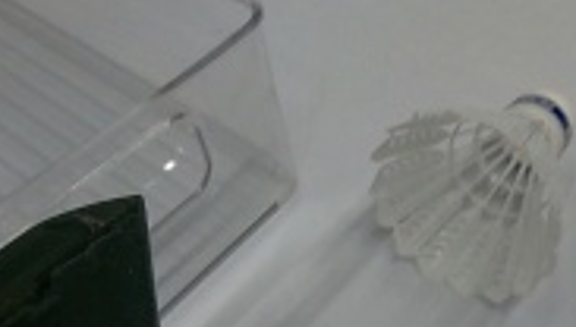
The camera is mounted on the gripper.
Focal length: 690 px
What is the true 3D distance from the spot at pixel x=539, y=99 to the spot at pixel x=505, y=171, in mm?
That's roughly 29 mm.
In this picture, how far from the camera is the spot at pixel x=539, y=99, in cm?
23.5 cm from the camera.
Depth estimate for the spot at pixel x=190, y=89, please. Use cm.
Close to 18.8 cm.
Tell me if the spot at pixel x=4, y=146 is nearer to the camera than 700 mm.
Yes
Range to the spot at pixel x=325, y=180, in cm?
Its depth is about 25.5 cm.
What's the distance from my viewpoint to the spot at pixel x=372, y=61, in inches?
It's about 11.6 in away.
